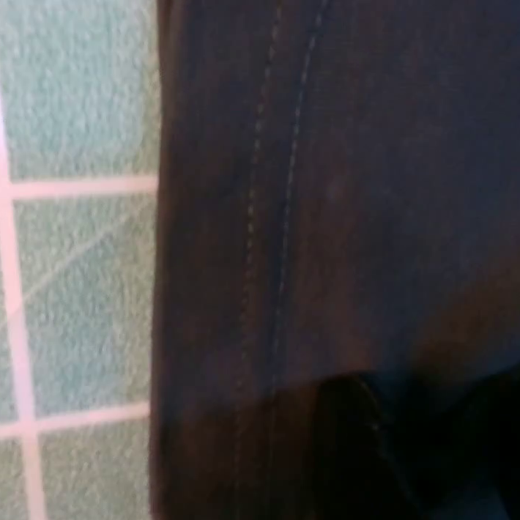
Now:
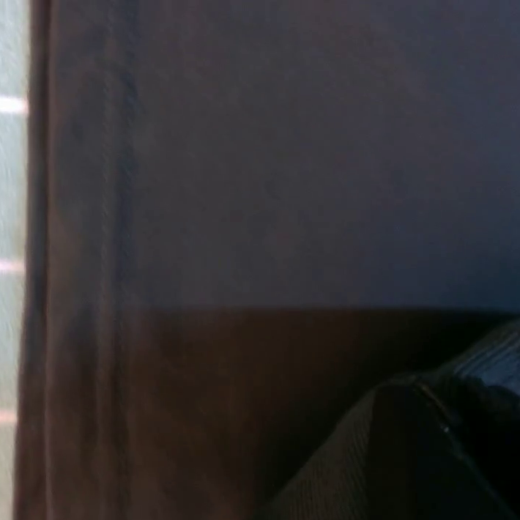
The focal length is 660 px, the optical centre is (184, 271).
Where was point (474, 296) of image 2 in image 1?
out of view
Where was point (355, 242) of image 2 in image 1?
out of view
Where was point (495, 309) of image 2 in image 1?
out of view
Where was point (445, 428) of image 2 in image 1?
on the gripper
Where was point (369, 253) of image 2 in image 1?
out of view
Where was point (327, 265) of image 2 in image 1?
out of view
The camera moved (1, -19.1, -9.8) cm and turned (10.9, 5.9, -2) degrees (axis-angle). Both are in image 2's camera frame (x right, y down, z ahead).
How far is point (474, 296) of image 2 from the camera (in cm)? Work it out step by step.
Match in image 1: out of view, so can't triangulate
Estimated depth: about 21.1 cm
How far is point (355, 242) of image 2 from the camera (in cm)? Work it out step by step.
Match in image 1: out of view, so can't triangulate
Estimated depth: about 19.6 cm
